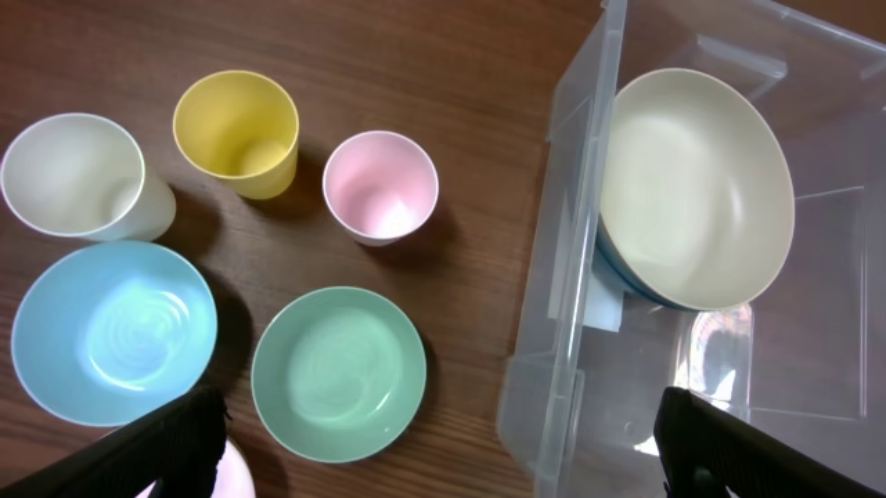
Question: How far into the scene is the yellow cup located at (236, 119), counting from the camera? (in cm) Roughly is fine. Tell me briefly.
Answer: The yellow cup located at (236, 119) sits about 34 cm away.

Question: alignment move for the yellow cup located at (236, 119)? (in cm) Roughly is fine. Tell me briefly.
Answer: About 16 cm left and 1 cm up.

Question: side-to-side offset of the white cup located at (85, 192) from fingertips
(in cm) Roughly is fine. Tell me briefly.
Answer: Just about 26 cm left.

Question: From the tips of the fingers, how far forward along the approach axis is the pink cup located at (380, 174)? (in cm) Roughly is fine. Tell me briefly.
Answer: Around 28 cm to go.

Question: Looking at the image, how far left or right of the fingertips is the light blue bowl located at (115, 324)? (in cm) Roughly is fine. Tell me briefly.
Answer: Just about 24 cm left.

